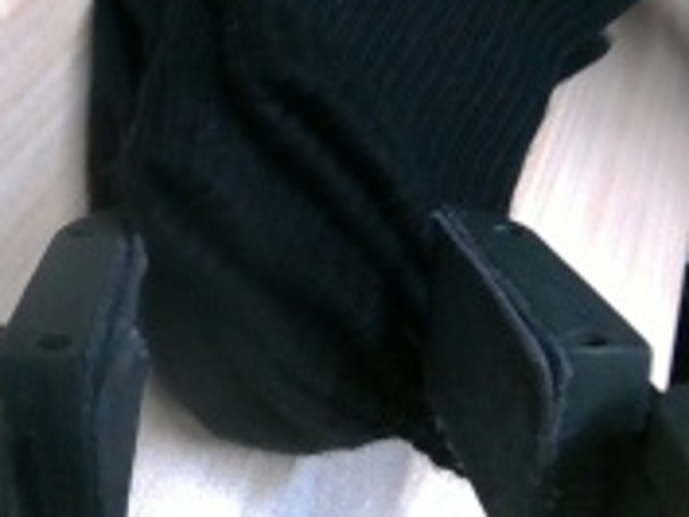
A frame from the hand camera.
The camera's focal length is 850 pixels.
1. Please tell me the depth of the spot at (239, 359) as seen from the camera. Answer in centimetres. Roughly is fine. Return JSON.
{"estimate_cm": 10}
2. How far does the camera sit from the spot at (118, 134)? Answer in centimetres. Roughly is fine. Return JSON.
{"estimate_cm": 11}
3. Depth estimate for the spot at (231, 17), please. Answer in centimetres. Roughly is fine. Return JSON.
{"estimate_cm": 10}
